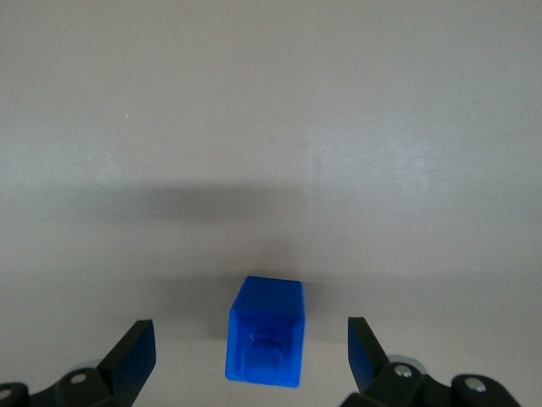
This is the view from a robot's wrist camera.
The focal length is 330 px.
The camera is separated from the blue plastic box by 19.3 cm.
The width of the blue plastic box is 4.4 cm.
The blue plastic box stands 7.4 cm high.
